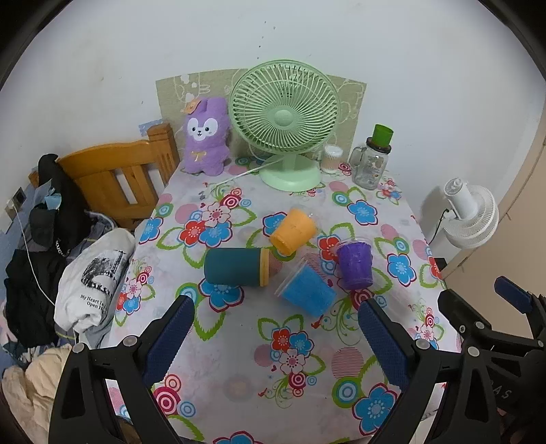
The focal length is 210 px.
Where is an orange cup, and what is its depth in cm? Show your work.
Location: (293, 231)
Endpoints: (281, 221), (304, 244)
Apparent size = √((304 − 281)² + (244 − 221)²) = 33 px
Physical size ≈ 6.2 cm
Distance = focal length × physical size ÷ apparent size = 210 × 6.2 ÷ 33 = 39.5 cm
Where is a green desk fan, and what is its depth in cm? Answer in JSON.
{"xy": [285, 123], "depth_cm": 35.1}
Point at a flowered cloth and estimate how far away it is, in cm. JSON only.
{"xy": [239, 342], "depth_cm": 30.6}
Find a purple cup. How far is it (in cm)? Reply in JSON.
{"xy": [355, 264], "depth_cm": 34.1}
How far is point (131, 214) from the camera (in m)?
0.766
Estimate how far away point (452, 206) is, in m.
0.581
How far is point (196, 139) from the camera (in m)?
0.491
